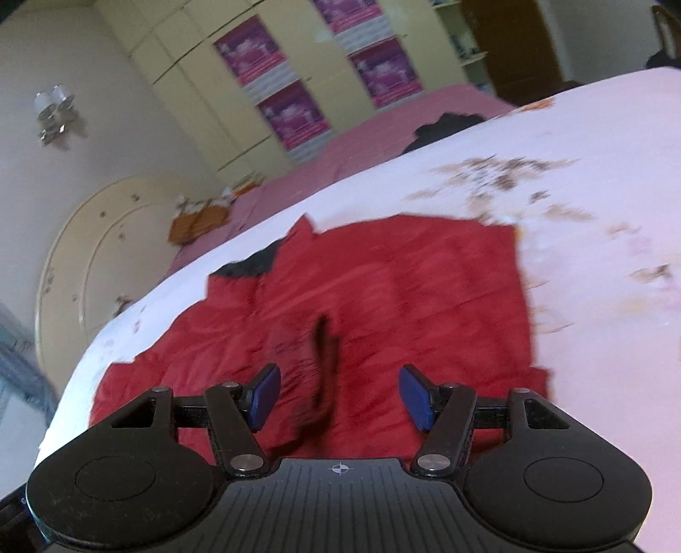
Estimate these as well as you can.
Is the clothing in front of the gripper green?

No, it is red.

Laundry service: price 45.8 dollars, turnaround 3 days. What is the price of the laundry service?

The laundry service costs 45.8 dollars.

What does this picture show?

A black gripper with blue pads is in front of a red garment spread on a pale, stained surface, with cream cabinets and purple posters in the background.

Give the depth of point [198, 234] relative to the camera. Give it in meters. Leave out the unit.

1.69

